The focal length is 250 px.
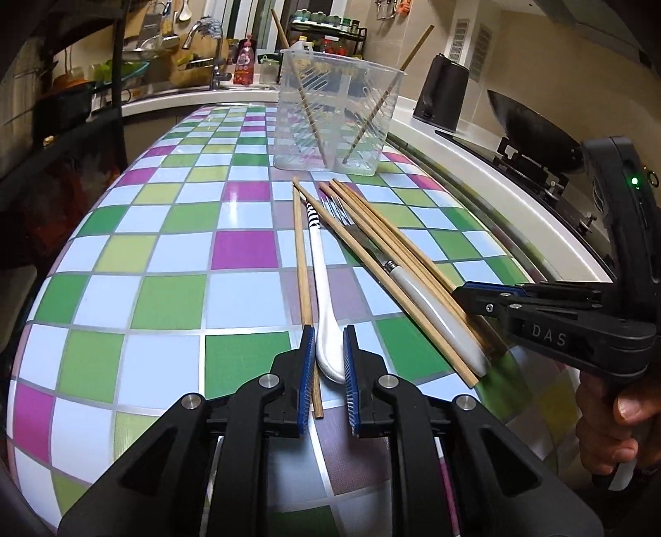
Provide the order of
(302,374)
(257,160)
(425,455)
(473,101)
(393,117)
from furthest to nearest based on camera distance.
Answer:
(473,101), (393,117), (257,160), (302,374), (425,455)

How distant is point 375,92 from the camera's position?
0.838 ft

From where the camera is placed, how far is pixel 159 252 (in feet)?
0.531

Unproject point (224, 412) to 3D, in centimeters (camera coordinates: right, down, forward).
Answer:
(-3.4, 4.6, 6.6)

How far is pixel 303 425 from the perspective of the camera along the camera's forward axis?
67 millimetres

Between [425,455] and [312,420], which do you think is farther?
[312,420]

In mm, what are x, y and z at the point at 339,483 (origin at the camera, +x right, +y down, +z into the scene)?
(4, 95, 83)

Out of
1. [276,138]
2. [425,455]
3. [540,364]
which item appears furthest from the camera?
[276,138]

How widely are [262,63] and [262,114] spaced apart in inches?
31.80

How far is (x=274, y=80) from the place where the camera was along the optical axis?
103.2 centimetres

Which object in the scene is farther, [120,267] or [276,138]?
[276,138]

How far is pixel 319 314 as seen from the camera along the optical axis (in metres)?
0.150

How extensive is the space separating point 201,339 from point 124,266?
0.309ft

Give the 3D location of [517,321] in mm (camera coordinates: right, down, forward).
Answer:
(98, 28, 105)

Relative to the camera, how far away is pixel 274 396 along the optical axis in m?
0.074

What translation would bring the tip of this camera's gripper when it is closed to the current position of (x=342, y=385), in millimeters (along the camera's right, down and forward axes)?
(6, 25, -10)

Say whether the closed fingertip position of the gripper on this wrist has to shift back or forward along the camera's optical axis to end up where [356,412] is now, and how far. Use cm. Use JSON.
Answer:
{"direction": "back", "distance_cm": 6.1}

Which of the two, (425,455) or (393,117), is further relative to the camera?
(393,117)

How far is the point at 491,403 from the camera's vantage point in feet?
0.392

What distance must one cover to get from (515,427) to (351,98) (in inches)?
14.02

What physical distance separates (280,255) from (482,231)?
0.820 ft

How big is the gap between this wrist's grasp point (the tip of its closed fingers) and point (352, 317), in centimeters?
2.8

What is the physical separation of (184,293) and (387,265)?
0.144 m

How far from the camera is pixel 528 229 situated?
0.259 metres

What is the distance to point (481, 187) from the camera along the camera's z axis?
32.7 cm

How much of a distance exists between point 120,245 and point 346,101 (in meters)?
0.287

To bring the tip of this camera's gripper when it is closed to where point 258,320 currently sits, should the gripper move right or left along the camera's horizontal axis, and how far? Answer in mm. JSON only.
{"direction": "left", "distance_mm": 42}
